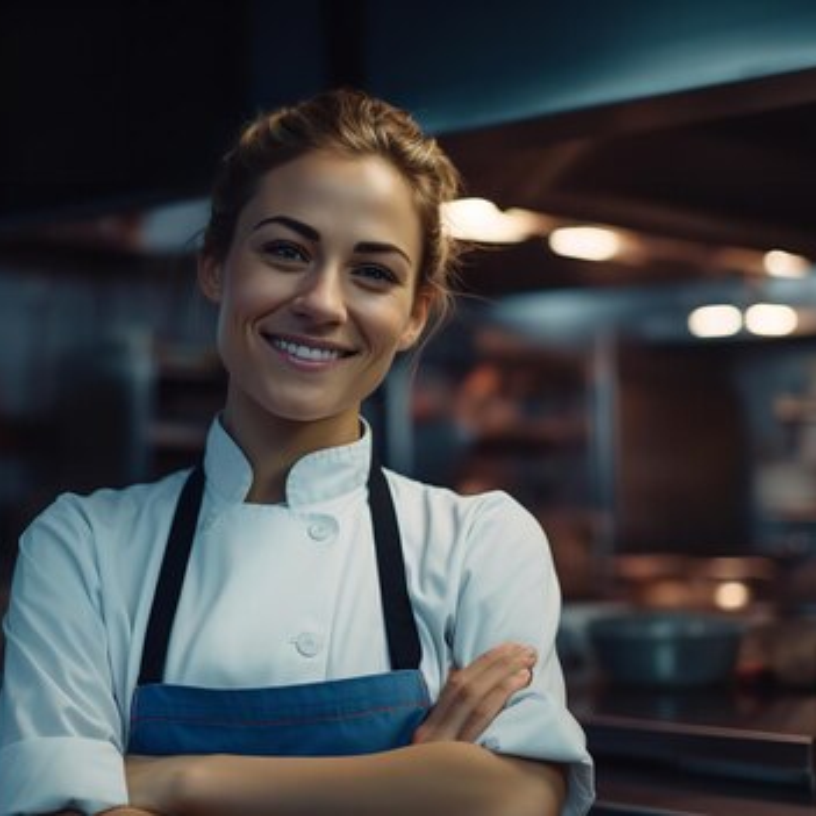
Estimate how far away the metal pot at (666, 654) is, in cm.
269.3
